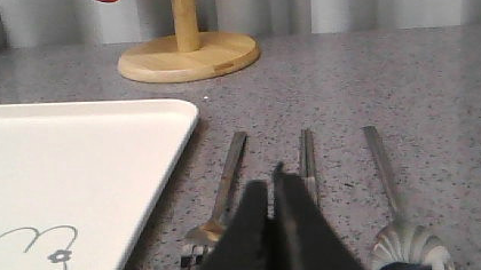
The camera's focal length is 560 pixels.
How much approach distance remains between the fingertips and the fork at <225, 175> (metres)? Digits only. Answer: 0.213
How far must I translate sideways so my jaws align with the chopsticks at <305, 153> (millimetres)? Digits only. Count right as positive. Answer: 23
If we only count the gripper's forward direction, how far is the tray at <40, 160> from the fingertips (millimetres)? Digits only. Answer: 251
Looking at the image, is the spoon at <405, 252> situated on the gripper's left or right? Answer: right
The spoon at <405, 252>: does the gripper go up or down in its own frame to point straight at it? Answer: down
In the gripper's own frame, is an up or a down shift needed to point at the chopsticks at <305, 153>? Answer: down
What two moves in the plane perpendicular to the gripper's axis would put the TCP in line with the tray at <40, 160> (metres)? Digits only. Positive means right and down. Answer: (-0.162, 0.132)
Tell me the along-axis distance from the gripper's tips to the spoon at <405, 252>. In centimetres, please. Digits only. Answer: 11.6
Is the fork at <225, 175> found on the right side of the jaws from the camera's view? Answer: no
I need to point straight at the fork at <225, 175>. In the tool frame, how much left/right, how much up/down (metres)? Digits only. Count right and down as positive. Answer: (-0.030, 0.120)
